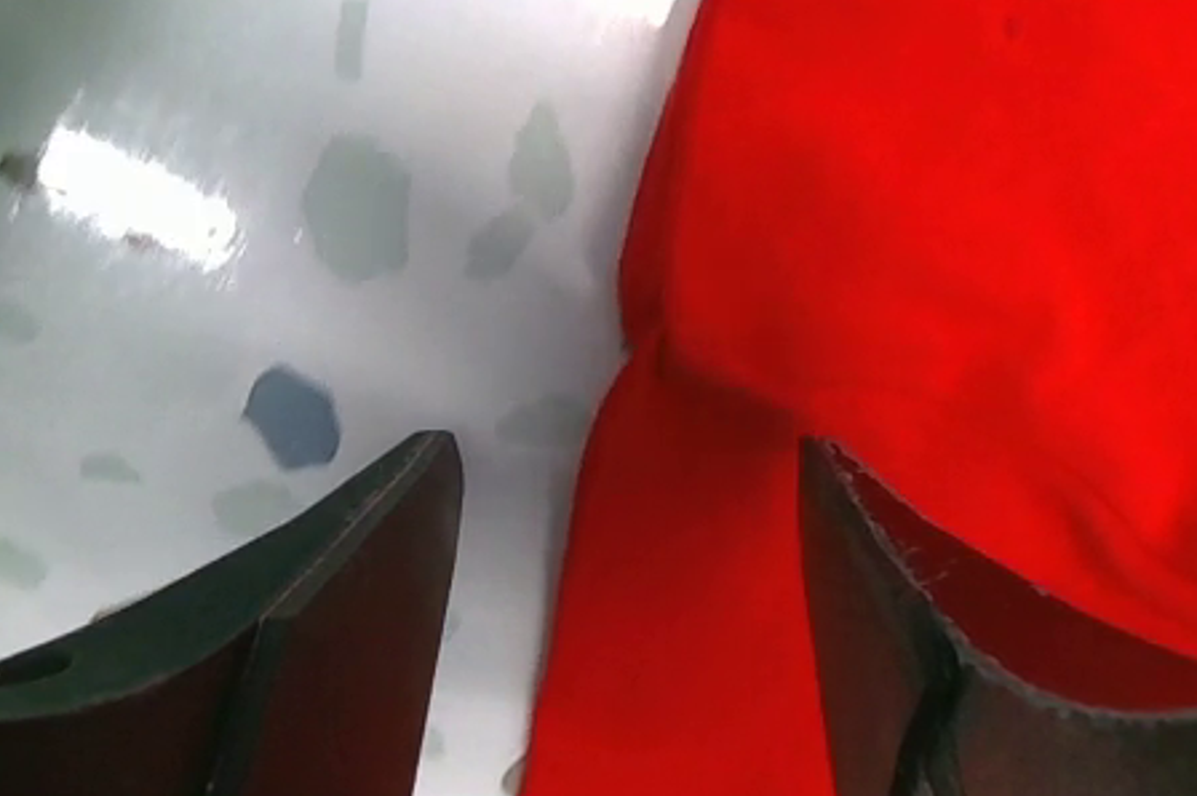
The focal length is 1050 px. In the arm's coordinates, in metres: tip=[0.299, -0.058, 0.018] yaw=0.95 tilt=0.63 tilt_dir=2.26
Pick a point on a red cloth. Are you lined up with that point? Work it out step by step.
Red cloth: at (1083, 185)
Where the gripper would land if lowered vertically: (618, 444)
Offset right in the image ≈ 0.071 m
Offset up in the image ≈ 0.038 m
Image right, in the arm's axes = (cos(yaw), sin(yaw)) = (cos(0.95), sin(0.95)) = (0.582, 0.813)
Image up, in the arm's axes = (-sin(yaw), cos(yaw)) = (-0.813, 0.582)
Move = offset right × image right + offset up × image up = 0.071 × (0.582, 0.813) + 0.038 × (-0.813, 0.582) = (0.010, 0.080) m
Target = tip + move = (0.299, -0.058) + (0.010, 0.080) = (0.309, 0.022) m
Distance to move = √(0.010² + 0.080²) = 0.081 m
Lined up (within 0.02 m)? 0.081 ≥ 0.02, so no
